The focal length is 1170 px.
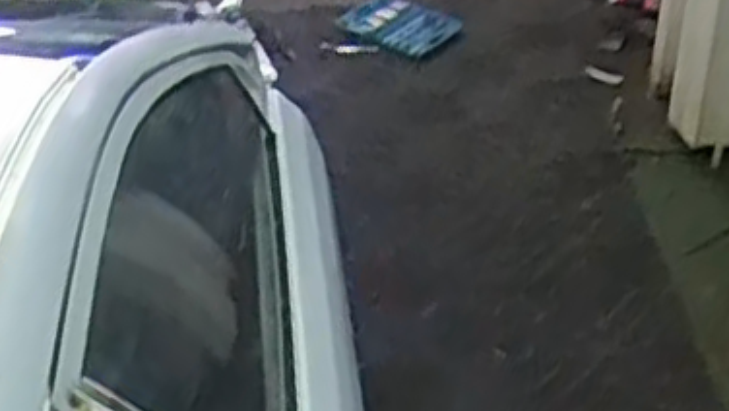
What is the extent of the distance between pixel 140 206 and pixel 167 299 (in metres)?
0.233

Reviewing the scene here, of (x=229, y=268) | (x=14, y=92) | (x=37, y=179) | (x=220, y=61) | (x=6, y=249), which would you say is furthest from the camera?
(x=229, y=268)

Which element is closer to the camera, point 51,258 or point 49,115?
point 51,258

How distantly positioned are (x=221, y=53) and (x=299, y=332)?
458 millimetres

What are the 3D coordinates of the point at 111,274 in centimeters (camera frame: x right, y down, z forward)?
(-46.9, 12.8, 214.0)

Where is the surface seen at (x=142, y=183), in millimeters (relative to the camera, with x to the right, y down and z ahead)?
(-384, -39, 2003)

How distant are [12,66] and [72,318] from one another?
434mm

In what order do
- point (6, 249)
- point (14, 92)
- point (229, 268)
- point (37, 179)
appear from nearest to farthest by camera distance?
point (6, 249) < point (37, 179) < point (14, 92) < point (229, 268)

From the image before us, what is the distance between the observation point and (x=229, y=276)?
2143 millimetres

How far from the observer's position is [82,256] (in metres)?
1.013

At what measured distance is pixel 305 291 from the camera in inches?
65.86

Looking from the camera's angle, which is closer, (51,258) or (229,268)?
(51,258)

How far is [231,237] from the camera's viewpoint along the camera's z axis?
2.103m

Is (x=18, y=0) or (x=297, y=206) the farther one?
(x=18, y=0)

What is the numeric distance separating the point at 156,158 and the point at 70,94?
710 mm

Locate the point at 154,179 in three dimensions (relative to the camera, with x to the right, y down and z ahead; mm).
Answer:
(-360, -45, 1981)

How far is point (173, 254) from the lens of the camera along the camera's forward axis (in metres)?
2.124

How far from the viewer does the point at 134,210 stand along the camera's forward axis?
2.055 metres

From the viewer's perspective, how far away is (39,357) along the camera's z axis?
91.4cm

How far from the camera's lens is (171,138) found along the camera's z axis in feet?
6.213

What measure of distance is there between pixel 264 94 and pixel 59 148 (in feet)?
2.355

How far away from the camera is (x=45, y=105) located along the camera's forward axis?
1.184 meters

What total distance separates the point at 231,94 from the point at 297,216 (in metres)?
0.233
